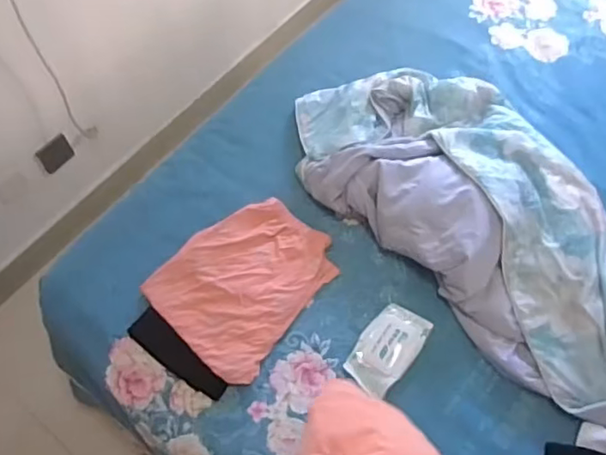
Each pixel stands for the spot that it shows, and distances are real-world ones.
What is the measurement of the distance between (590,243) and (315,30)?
80.6 centimetres

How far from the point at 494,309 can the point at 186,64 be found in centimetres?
123.3

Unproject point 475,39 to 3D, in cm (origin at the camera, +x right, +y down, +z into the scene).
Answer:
(41.2, -44.6, 140.9)

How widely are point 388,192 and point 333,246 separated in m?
0.16

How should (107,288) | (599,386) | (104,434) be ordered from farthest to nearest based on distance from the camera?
(104,434)
(107,288)
(599,386)

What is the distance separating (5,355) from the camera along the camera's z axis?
1.50 m

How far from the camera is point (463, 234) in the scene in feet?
3.34

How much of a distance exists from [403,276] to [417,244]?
7.8cm

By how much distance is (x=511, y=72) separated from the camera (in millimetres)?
1360

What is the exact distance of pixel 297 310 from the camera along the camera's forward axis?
1.08m

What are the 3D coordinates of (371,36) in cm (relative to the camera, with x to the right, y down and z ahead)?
(16.4, -45.8, 141.9)

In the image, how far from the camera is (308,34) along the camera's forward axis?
143.2 cm

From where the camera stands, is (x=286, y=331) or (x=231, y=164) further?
(x=231, y=164)

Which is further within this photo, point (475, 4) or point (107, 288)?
point (475, 4)

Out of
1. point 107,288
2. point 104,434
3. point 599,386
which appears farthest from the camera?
point 104,434

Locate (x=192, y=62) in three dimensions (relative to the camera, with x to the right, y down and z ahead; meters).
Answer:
(-0.343, -0.514, 1.841)

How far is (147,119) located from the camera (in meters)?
1.76

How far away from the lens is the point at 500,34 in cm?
143.3

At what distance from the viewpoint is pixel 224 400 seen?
3.318 feet

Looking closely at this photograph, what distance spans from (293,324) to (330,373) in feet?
0.38

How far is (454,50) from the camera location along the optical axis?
4.525 ft

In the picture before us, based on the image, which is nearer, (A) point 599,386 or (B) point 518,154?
(A) point 599,386

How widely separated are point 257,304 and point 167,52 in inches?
39.92
